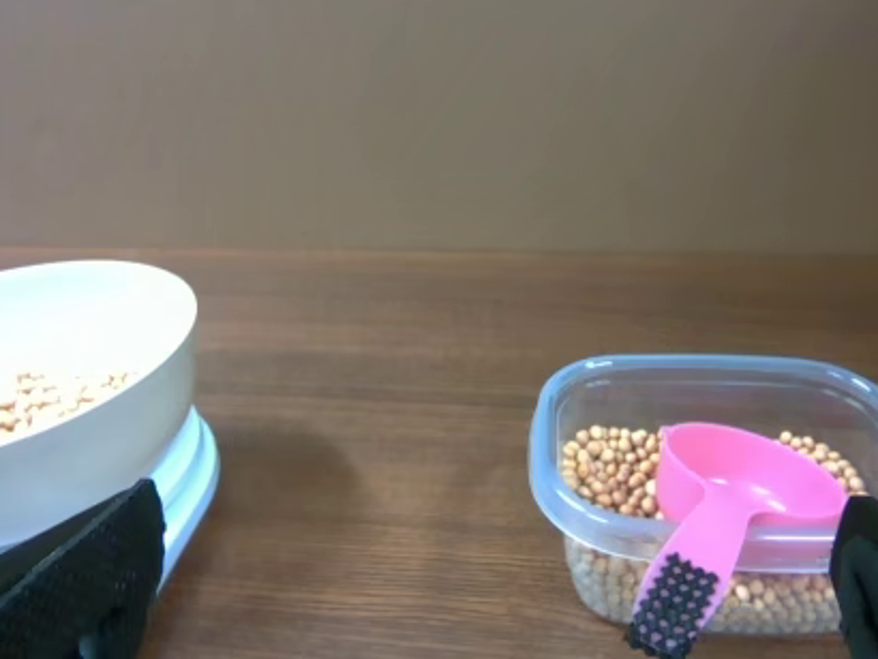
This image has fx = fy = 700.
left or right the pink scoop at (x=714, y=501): right
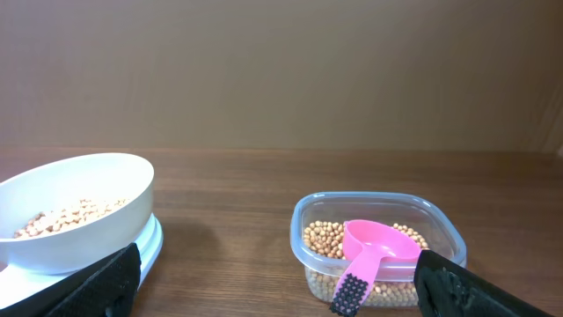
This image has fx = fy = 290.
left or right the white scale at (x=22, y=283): left
